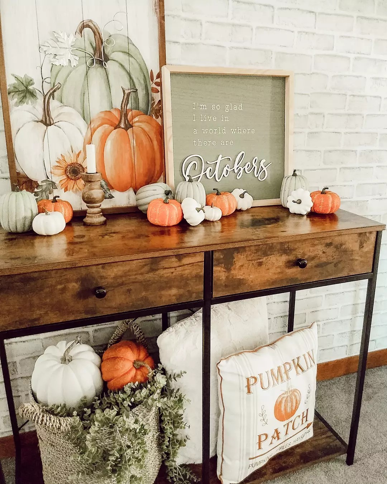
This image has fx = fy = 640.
Q: Is distance camera to the striped green pumpkin at (291, 186) smaller than 3.2 meters?
A: yes
Q: Is distance camera to the white textured throw pillow at (189, 360) smaller than 3 meters?
A: yes
Q: Is distance camera to the wooden candlestick holder smaller than 1 meter?
A: no
Q: Is distance camera to point (56, 9) smaller than 0.69 meters?
A: no
